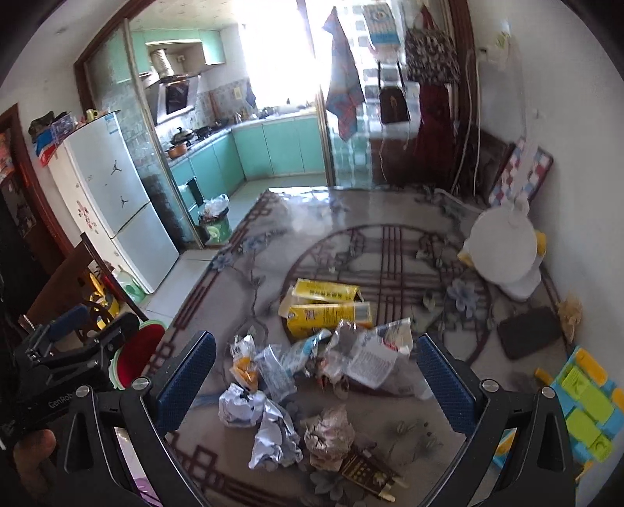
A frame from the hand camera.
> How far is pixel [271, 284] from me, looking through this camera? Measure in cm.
50.6 cm
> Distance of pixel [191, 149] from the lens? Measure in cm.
193.7 cm
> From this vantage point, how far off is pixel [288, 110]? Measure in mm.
2540 mm
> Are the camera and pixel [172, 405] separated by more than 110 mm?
No
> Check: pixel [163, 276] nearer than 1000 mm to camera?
No
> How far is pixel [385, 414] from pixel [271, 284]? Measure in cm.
34.0 cm
